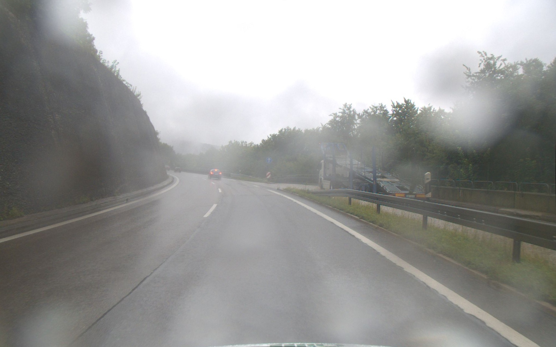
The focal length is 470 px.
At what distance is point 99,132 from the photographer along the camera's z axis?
2489 cm

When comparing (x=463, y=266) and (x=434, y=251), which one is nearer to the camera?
(x=463, y=266)

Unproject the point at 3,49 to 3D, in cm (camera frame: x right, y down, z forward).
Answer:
(-951, -395, 1597)

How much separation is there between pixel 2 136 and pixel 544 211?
64.2 ft

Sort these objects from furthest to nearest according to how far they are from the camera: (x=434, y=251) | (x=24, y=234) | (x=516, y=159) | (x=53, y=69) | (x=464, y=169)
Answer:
(x=464, y=169) > (x=516, y=159) > (x=53, y=69) > (x=24, y=234) > (x=434, y=251)

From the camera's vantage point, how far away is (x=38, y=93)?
1771 cm

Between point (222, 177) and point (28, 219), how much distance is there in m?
57.5

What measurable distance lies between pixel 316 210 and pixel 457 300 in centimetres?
1301

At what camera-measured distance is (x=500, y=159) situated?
3014 cm

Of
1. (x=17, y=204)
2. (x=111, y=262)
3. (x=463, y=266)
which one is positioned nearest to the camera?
(x=463, y=266)

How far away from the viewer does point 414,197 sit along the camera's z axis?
26508mm

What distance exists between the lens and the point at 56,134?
18.4m

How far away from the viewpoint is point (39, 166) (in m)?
16.4

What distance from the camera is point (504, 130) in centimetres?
2940

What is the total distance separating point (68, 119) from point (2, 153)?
6707mm

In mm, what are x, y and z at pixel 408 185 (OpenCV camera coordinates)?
(7132, 817, 26512)

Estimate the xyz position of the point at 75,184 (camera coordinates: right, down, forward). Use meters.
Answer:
(-8.42, 0.55, 19.03)

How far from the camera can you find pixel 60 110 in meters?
19.6

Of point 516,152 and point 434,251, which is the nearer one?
point 434,251

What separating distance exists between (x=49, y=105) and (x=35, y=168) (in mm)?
3690

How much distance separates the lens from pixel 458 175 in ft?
106

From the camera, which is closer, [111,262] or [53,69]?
[111,262]

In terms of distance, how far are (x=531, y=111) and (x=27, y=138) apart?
27.0 meters
